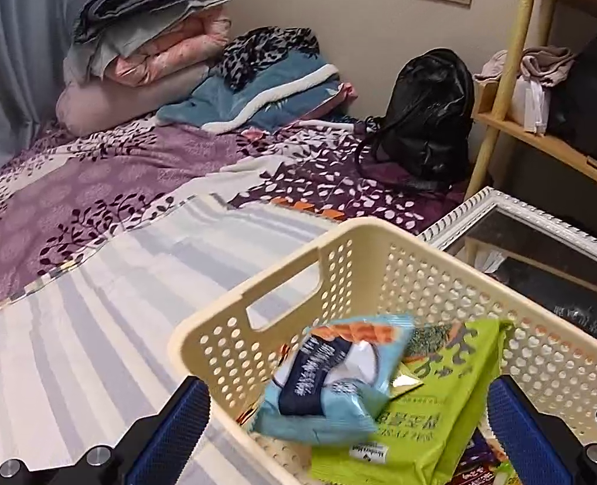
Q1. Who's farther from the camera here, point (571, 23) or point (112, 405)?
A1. point (571, 23)

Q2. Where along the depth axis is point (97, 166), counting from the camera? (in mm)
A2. 873 mm from the camera.

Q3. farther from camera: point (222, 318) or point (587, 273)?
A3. Point (587, 273), I'd say.

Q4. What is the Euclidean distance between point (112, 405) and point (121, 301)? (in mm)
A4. roughly 149 mm

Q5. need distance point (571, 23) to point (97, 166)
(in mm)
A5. Approximately 1225 mm.

